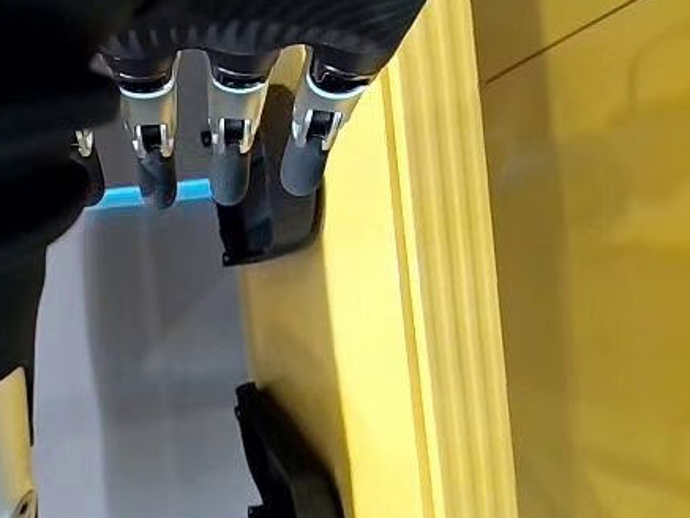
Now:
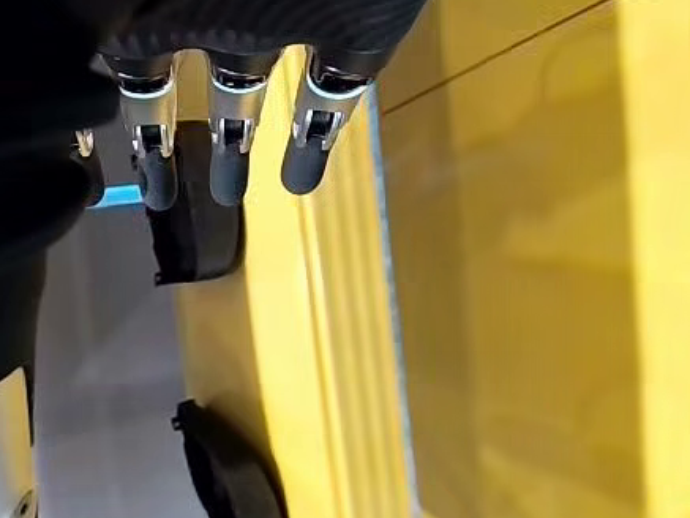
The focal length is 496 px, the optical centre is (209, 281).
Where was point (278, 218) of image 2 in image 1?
[363, 187]
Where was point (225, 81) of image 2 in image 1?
on the gripper
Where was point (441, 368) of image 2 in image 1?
[533, 369]
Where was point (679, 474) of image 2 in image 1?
out of view
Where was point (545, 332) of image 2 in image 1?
[663, 329]
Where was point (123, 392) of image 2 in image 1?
[187, 382]
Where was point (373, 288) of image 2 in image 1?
[472, 262]
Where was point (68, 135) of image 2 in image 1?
on the gripper
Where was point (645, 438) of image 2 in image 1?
out of view
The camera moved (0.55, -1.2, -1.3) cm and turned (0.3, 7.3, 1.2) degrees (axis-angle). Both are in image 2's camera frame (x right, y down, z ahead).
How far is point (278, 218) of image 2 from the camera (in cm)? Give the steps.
Same point in image 1: (363, 187)
Lens distortion: small
Without the rotation = (363, 187) rotated by (-0.3, -7.3, -1.2) degrees = (294, 190)
Shift in y = 190 - 218 = -28 px
Pixels from centre = 190 - 281 = -91 px
Depth = (focal length · move down - pixels from centre · move ahead) / shift = (496 · (-1.2) - (-91) · (-1.3)) / (-28) = (-595.2 - 118.3) / (-28) = -713.5 / (-28) = 25.5 cm
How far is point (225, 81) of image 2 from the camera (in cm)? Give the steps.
Same point in image 1: it moves with the camera, so can't triangulate
Depth by eye ≈ 13.9 cm
